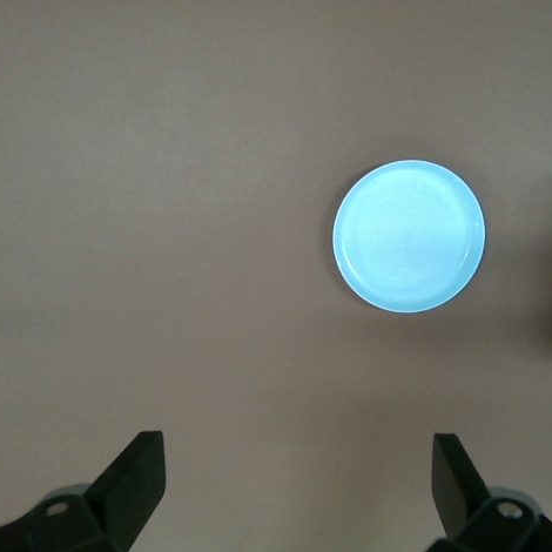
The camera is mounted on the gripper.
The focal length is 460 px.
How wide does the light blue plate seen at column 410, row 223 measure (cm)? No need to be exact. 18
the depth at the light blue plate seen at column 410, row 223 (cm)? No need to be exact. 56
